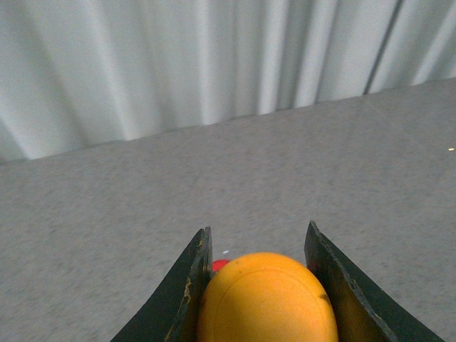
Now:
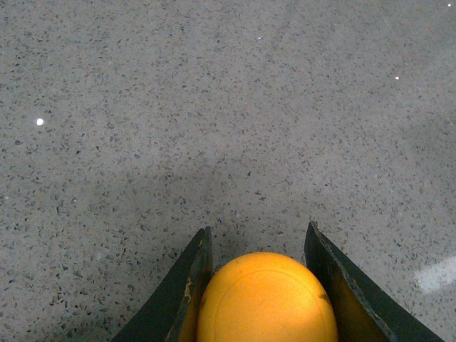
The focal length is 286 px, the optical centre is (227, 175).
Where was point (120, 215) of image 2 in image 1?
hidden
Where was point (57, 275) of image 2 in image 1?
hidden
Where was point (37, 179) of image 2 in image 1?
hidden
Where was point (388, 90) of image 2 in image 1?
[431, 186]
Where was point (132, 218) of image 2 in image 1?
hidden
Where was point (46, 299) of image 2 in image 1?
hidden
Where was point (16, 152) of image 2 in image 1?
hidden
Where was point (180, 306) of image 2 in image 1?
on the gripper
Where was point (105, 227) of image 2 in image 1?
hidden
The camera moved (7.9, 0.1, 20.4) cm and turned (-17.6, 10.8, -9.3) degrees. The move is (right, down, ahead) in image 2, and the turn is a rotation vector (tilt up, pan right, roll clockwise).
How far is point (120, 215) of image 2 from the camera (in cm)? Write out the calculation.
In image 1: hidden, so can't triangulate
Depth ≈ 15.0 cm
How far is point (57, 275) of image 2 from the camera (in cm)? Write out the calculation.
In image 1: hidden, so can't triangulate
Depth ≈ 13.2 cm
